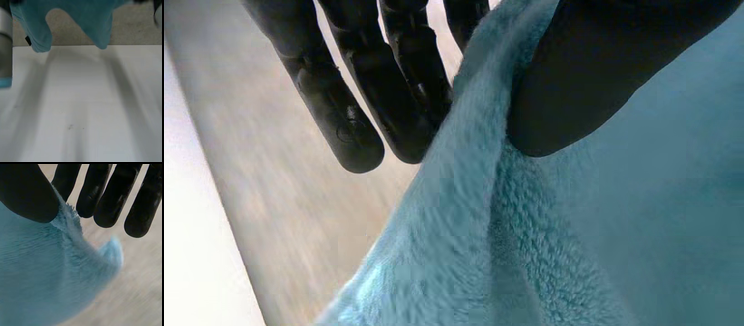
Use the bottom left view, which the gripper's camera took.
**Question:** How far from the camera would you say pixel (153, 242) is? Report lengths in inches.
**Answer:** 24.3in.

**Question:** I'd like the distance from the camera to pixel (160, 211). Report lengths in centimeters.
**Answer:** 65.1cm.

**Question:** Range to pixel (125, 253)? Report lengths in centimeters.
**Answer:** 61.5cm.

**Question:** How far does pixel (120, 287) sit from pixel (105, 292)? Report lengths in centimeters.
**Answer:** 4.8cm.

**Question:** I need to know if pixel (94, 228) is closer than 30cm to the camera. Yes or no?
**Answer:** No.

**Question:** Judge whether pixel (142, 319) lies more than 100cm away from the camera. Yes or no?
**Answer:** No.

